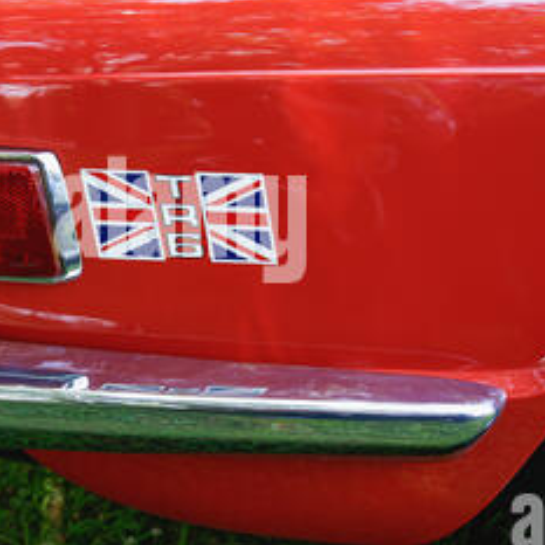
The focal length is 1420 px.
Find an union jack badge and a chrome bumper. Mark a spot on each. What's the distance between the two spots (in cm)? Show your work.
Union jack badge: at (237, 218), depth ≈ 119.4 cm
Chrome bumper: at (148, 398), depth ≈ 120.4 cm
Offset in the image plane ≈ 16.9 cm
Depth offset = 120.4 − 119.4 = 1.0 cm
Total distance = √(offset in the image plane² + depth offset²) = √(16.9² + 1.0²) = 16.9 cm
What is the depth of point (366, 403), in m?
1.192
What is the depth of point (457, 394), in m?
1.200
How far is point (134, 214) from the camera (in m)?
1.208
